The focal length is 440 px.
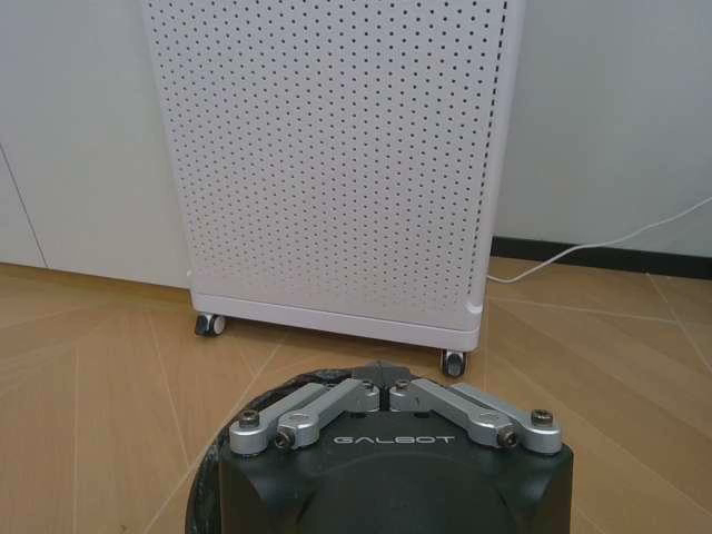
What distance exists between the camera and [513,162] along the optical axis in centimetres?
110.4

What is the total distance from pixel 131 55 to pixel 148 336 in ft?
1.737

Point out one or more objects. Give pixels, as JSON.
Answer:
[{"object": "white cable", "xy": [545, 264]}]

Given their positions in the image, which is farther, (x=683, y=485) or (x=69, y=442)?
(x=69, y=442)

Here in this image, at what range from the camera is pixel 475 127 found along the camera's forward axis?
595mm

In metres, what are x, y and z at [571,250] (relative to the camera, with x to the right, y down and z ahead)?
(0.557, -0.054, 1.135)

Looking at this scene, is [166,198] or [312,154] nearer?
[312,154]

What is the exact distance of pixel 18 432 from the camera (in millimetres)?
682

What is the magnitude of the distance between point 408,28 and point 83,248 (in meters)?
0.815

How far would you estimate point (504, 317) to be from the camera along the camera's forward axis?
96.1 centimetres

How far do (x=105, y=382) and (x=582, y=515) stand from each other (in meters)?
0.783

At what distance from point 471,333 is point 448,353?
57 mm

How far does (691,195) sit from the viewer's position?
40.56 inches

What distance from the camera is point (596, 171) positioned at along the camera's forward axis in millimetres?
1064

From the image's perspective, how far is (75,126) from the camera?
0.823 meters

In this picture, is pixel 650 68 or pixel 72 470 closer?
pixel 72 470

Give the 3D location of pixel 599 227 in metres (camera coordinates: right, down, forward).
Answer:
(0.623, -0.114, 1.121)

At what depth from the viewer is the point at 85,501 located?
0.577 metres
